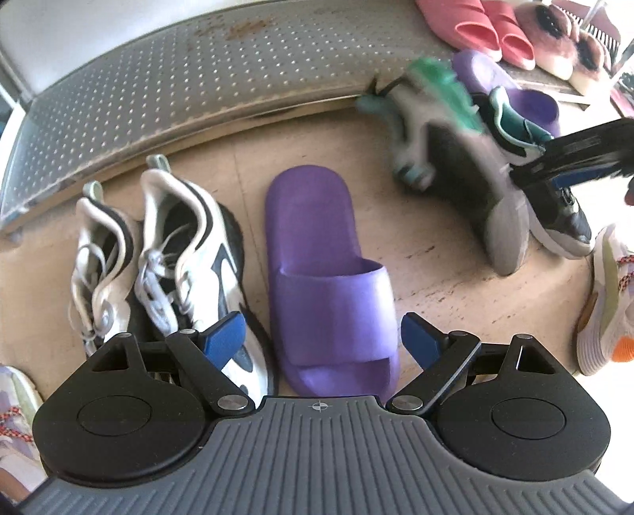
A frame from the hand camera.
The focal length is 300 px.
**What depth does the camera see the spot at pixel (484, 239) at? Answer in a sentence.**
The spot at pixel (484, 239) sits 27.8 cm from the camera.

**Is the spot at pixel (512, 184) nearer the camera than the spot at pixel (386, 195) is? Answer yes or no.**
yes

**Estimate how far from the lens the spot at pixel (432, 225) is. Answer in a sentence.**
Relative to the camera, the spot at pixel (432, 225) sits at a depth of 28.8 cm.

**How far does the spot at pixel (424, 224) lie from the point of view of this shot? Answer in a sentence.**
From where the picture was taken, the spot at pixel (424, 224) is about 28.8 cm away.

